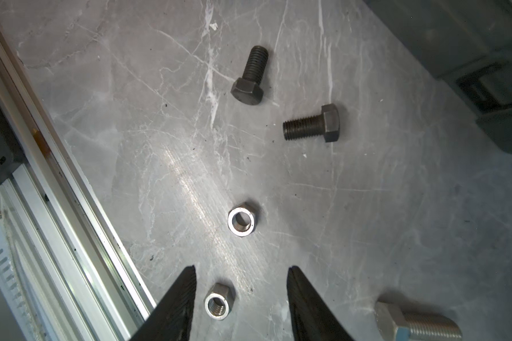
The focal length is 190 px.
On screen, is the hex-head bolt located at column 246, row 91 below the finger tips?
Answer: No.
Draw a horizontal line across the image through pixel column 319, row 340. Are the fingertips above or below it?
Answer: The fingertips appear above pixel column 319, row 340 in the image.
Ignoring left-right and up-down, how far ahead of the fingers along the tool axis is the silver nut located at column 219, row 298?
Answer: 0.045 m more.
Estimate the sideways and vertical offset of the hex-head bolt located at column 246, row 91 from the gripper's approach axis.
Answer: You'd move 0.006 m right and 0.069 m up.
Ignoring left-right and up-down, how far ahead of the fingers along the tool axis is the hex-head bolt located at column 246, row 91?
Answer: 0.095 m more.
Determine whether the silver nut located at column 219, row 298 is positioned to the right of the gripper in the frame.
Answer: no
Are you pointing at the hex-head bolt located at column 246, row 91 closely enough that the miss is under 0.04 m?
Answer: no
